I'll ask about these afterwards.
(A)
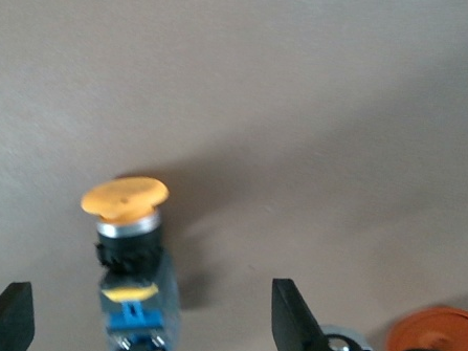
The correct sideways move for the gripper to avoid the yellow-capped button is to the right.
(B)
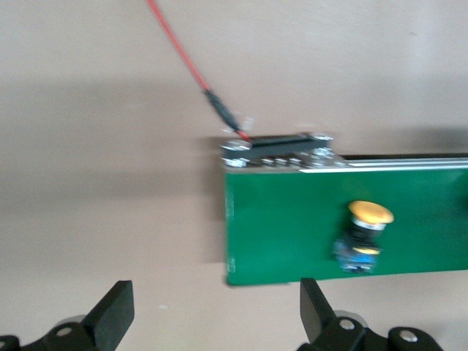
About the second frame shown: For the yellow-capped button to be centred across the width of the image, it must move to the left.
